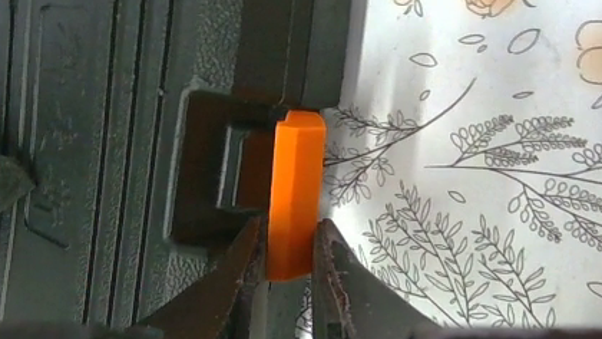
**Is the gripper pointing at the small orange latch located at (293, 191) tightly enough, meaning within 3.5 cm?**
Yes.

